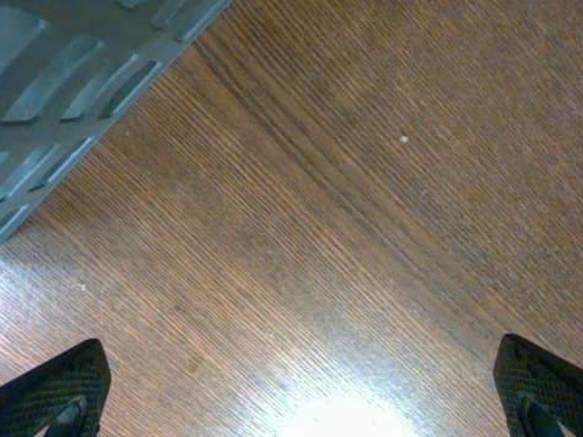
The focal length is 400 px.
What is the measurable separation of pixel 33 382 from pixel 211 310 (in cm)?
13.2

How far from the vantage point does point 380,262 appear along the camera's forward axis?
0.195 m

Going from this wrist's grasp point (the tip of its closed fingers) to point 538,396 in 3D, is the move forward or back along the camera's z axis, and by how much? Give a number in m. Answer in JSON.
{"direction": "back", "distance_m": 0.018}

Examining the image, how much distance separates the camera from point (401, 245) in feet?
0.632

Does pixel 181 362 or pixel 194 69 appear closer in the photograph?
pixel 194 69

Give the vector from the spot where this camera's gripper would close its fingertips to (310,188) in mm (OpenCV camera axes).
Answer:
(7, -48, 95)

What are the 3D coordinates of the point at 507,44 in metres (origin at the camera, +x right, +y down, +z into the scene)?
(0.097, -0.079, 0.173)

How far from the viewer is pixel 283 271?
198 mm

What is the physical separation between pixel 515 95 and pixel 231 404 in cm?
21.1

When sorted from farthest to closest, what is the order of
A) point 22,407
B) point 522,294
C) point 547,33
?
point 522,294 > point 547,33 > point 22,407

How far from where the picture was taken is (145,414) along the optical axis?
0.217 meters

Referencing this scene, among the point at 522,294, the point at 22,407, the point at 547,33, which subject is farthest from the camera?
the point at 522,294

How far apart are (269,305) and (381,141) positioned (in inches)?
3.87

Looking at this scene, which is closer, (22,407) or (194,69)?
(22,407)

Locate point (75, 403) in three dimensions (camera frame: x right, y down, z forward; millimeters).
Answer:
(-45, 39, 83)

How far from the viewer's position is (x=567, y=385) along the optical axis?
2.69 inches

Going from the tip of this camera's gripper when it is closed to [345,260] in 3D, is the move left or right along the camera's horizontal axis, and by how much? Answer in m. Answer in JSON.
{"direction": "right", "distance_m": 0.025}

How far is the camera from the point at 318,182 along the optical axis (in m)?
0.189

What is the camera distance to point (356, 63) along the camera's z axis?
178mm

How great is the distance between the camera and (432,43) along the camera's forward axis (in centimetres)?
17.5

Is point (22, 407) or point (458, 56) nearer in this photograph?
point (22, 407)

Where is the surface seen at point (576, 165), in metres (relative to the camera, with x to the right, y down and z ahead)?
(0.135, -0.025, 0.181)

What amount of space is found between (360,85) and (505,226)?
9.8 cm

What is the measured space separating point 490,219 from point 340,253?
0.244 feet

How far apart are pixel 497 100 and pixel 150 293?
19.3 centimetres

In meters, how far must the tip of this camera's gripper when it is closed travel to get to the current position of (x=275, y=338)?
0.114

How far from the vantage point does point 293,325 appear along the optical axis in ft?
0.666
